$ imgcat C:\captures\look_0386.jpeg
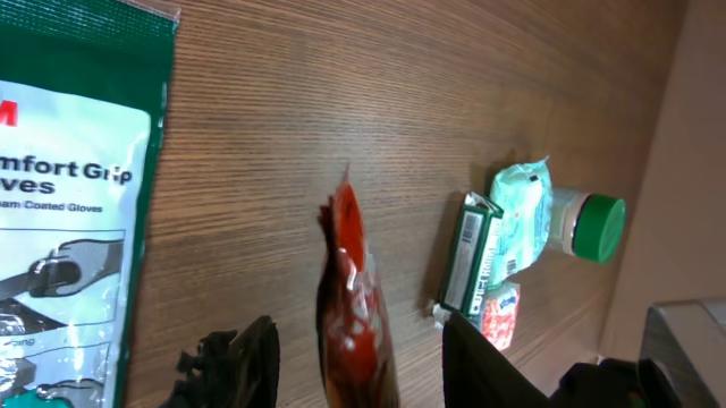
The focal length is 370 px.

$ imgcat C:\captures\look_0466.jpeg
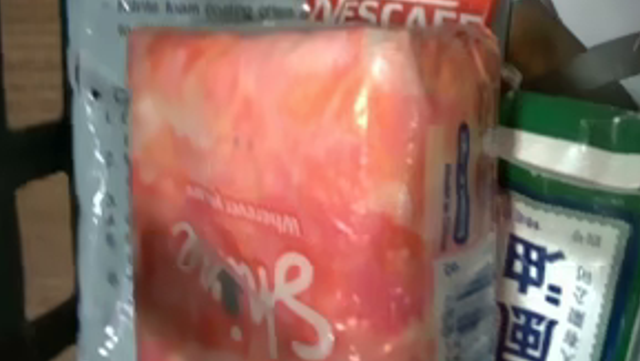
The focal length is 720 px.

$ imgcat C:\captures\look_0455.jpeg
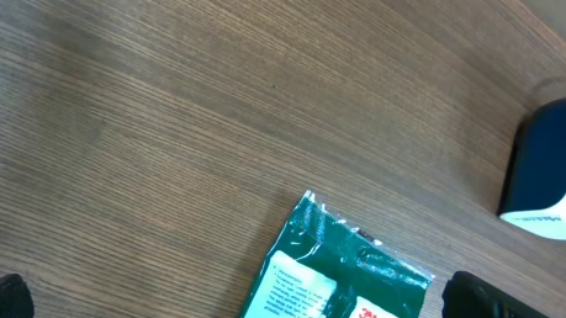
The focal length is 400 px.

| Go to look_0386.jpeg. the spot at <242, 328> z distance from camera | 0.207 meters |
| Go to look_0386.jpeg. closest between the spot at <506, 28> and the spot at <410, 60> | the spot at <410, 60> |
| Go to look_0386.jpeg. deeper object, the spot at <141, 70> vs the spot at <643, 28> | the spot at <643, 28> |
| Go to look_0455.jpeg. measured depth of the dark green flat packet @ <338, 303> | 0.282 meters |
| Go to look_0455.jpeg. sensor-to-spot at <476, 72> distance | 0.380 meters |
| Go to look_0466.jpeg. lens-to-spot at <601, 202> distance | 0.093 meters |
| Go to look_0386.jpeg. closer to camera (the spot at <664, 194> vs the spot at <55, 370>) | the spot at <55, 370> |
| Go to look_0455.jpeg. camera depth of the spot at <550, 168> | 0.354 meters |
